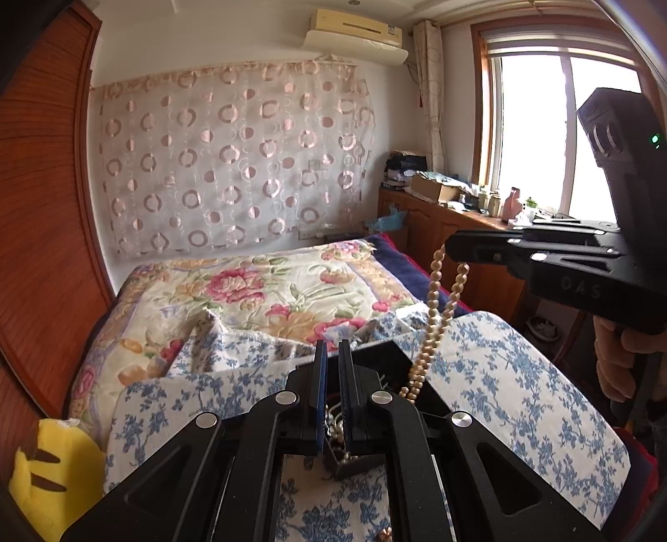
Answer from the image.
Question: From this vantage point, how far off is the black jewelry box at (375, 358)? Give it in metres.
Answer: 0.31

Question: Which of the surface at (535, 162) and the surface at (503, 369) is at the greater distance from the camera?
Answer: surface at (535, 162)

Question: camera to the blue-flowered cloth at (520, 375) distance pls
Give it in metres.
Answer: 0.31

